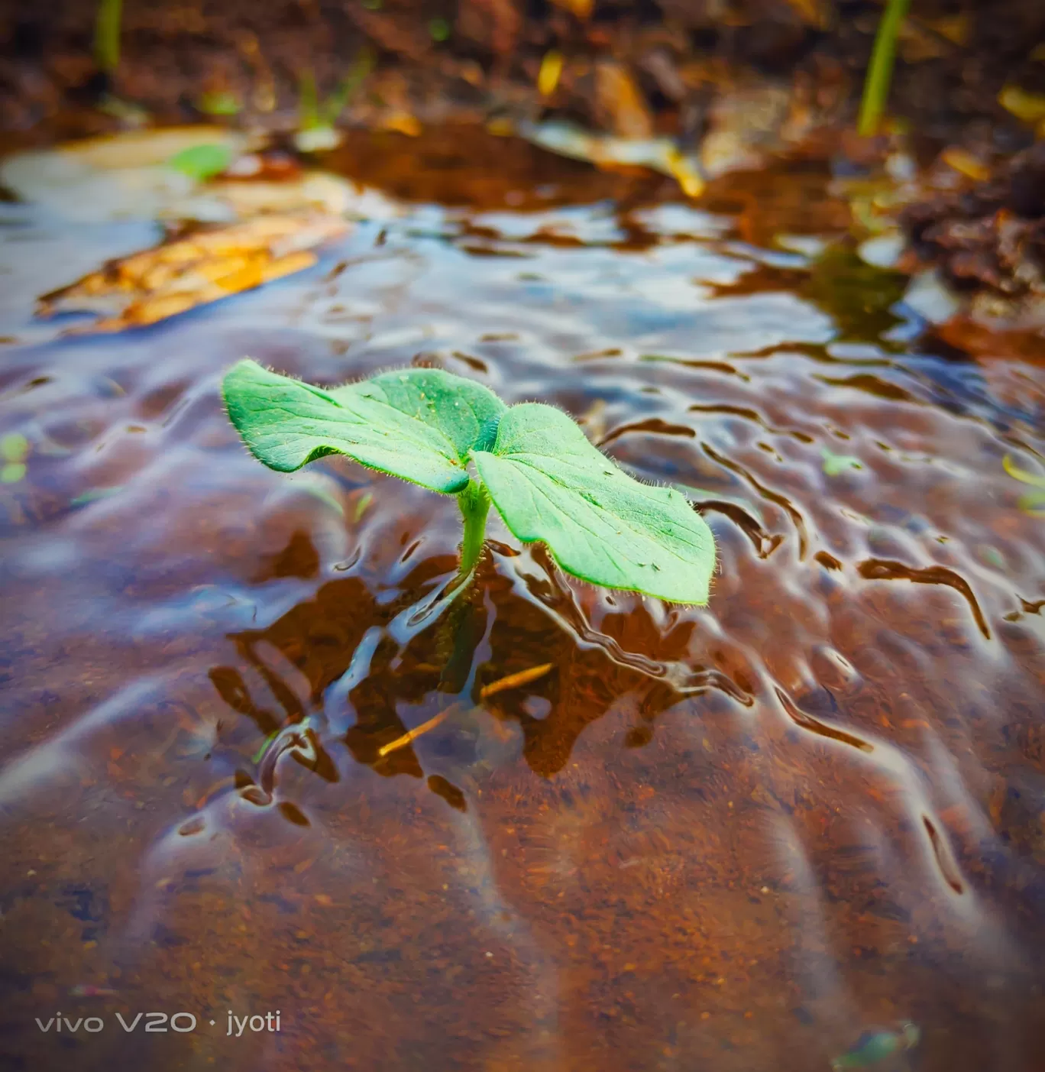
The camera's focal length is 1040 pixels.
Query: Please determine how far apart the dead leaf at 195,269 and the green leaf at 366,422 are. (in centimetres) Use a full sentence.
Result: The dead leaf at 195,269 and the green leaf at 366,422 are 10.9 centimetres apart.
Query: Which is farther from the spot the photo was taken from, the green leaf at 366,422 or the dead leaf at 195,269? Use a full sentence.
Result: Of the green leaf at 366,422 and the dead leaf at 195,269, the more distant from the viewpoint is the dead leaf.
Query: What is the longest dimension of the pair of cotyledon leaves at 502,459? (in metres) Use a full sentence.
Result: The longest side of the pair of cotyledon leaves at 502,459 is approximately 0.059 metres.
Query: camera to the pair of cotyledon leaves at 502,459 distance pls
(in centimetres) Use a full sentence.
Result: Relative to the camera, the pair of cotyledon leaves at 502,459 sits at a depth of 11.9 centimetres.
